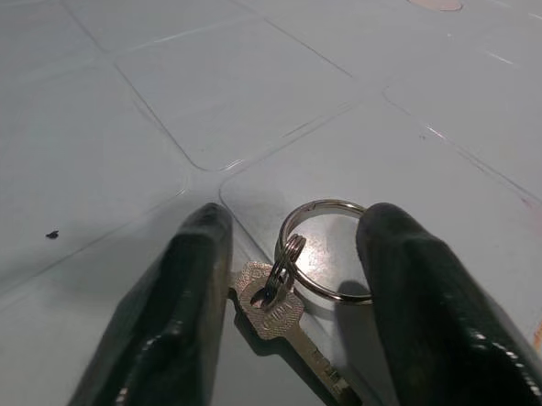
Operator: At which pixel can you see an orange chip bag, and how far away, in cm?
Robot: I don't see the orange chip bag anywhere in the frame.
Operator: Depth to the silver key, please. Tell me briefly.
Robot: It's about 9.5 centimetres away.
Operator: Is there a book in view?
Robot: No.
